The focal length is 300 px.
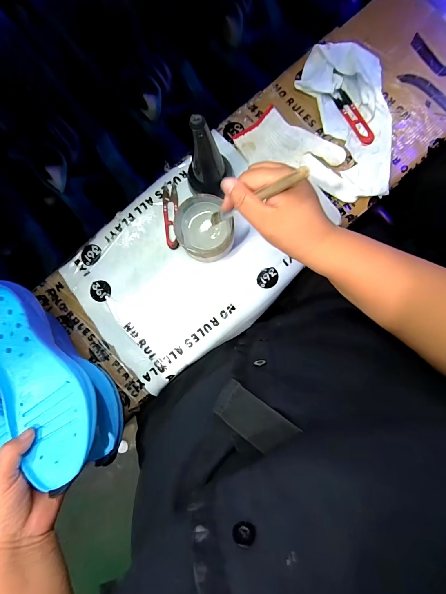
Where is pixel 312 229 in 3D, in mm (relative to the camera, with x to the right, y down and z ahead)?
(86, -66, 288)

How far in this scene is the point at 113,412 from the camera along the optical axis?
1.323 ft

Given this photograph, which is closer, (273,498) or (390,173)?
(273,498)

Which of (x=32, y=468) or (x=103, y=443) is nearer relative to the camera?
(x=32, y=468)

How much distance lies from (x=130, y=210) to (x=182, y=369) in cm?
25.3

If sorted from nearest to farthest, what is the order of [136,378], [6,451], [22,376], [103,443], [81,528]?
[6,451] < [22,376] < [103,443] < [136,378] < [81,528]

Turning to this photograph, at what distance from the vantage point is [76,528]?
1.045 meters

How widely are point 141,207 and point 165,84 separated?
0.728 feet

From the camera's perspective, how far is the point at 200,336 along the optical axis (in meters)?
0.442

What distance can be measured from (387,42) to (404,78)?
0.064 m

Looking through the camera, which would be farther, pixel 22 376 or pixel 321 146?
pixel 321 146

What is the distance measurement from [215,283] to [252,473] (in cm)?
29.2

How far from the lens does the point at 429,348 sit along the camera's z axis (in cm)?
27.8

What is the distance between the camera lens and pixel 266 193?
285 mm

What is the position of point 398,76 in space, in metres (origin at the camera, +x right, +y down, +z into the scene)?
(0.274, -0.343, 0.464)

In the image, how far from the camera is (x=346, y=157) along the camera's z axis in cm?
45.8

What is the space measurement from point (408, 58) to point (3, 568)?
2.729 feet

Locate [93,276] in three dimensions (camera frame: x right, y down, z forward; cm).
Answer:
(-19.8, -3.2, 45.7)

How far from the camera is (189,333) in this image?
0.443m

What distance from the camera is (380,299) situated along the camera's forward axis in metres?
0.285

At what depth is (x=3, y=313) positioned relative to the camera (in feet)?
1.177

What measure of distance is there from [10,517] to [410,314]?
43.2 cm

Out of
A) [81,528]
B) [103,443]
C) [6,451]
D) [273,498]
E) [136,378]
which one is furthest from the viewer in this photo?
[81,528]
